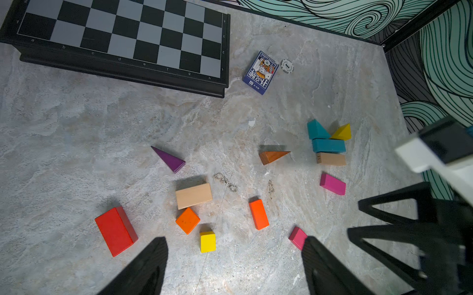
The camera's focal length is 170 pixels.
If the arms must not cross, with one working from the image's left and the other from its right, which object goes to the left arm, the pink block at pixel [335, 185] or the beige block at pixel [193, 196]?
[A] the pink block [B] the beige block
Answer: [B] the beige block
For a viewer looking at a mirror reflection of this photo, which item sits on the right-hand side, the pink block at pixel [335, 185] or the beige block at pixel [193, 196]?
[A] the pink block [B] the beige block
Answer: [B] the beige block
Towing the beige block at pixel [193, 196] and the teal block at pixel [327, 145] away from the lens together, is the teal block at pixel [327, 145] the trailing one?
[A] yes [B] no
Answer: [B] no
